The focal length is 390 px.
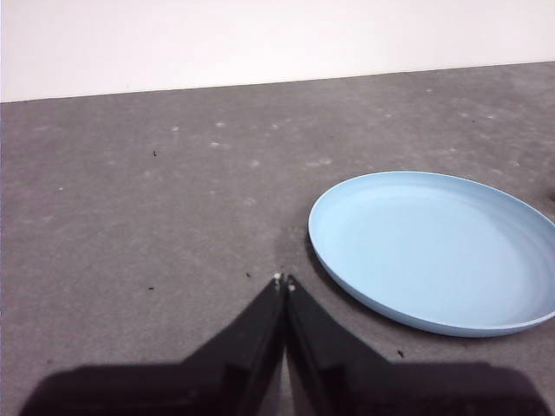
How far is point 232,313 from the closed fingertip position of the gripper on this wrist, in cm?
16.1

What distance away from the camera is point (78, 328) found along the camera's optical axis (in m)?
0.263

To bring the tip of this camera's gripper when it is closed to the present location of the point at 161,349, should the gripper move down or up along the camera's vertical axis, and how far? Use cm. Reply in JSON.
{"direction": "down", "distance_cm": 5.9}

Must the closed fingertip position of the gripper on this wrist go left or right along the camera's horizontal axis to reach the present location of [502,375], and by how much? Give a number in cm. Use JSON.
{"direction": "right", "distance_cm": 2.9}

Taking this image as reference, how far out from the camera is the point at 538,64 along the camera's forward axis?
0.890 m

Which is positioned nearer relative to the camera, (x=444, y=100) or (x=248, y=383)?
(x=248, y=383)

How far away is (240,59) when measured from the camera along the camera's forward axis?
72.9 cm

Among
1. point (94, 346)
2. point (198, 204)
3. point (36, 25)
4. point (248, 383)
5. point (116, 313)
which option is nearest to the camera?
point (248, 383)

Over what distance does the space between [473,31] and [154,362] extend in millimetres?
887

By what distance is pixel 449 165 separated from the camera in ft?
1.555

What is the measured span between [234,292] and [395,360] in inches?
4.69

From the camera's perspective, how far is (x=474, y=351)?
24.9 centimetres

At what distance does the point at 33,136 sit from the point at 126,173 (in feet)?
0.630

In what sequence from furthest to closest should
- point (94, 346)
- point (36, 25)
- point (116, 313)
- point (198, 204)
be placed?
1. point (36, 25)
2. point (198, 204)
3. point (116, 313)
4. point (94, 346)

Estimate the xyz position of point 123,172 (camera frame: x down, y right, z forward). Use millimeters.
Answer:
(-41, -182, 448)

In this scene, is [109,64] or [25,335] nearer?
[25,335]

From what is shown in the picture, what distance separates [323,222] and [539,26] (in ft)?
2.783

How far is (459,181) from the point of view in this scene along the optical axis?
387 mm

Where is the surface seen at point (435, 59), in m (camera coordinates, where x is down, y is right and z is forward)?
(-0.316, 0.320, 0.836)

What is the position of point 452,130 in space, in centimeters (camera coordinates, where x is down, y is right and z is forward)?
(-11.2, 24.0, 56.5)

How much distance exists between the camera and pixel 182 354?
0.246 meters

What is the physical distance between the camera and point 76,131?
55.1cm

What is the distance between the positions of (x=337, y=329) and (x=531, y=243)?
298mm

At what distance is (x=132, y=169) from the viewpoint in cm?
45.5

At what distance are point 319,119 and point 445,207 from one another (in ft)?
0.913

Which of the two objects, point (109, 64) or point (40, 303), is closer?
point (40, 303)

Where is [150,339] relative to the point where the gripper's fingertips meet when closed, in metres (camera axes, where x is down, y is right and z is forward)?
(0.055, -0.087, 0.132)
